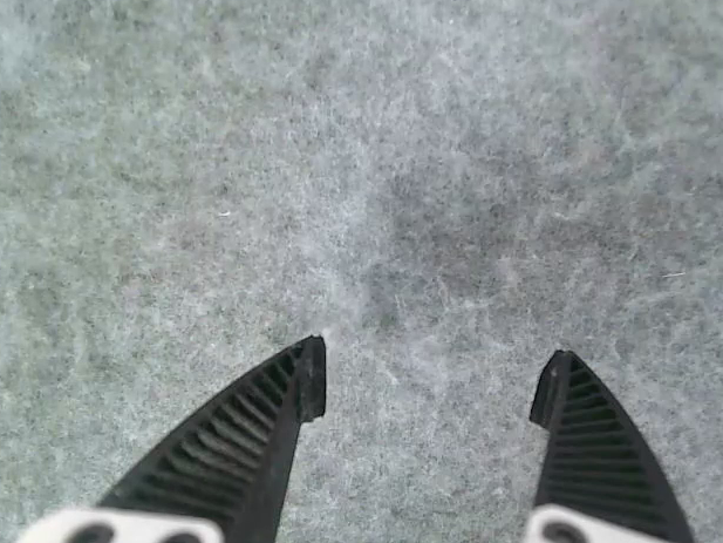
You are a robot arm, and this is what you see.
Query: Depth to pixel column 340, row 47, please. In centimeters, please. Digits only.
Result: 14.8
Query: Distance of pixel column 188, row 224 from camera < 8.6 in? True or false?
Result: true
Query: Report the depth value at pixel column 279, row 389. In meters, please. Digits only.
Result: 0.112
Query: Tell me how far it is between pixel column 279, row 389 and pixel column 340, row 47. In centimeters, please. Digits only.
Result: 9.6
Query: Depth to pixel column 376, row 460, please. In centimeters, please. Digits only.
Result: 16.8
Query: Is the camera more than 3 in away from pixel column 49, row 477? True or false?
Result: true
